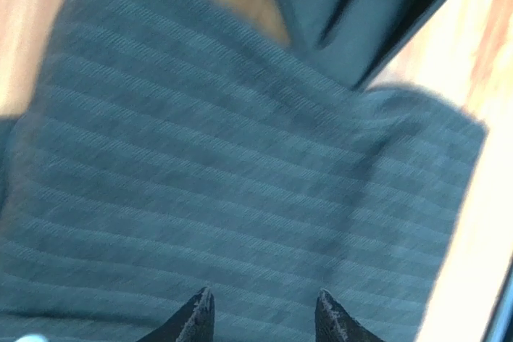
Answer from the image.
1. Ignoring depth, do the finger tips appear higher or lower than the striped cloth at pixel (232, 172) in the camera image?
Lower.
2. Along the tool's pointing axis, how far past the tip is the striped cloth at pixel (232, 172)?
7.8 centimeters.
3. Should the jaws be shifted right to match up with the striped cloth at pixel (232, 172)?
No.
